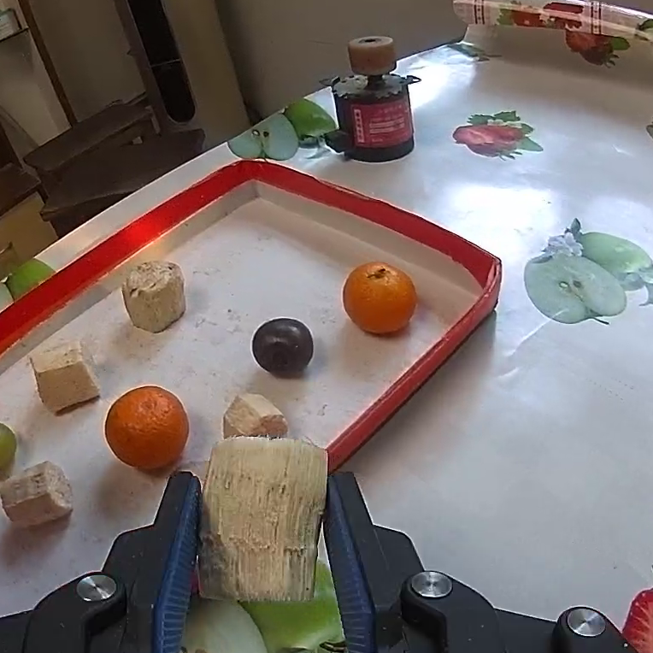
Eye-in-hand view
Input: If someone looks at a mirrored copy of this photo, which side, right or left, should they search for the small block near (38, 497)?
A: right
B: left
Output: A
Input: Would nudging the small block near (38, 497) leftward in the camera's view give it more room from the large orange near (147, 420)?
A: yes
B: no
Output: A
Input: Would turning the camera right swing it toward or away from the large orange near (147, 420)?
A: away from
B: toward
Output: A
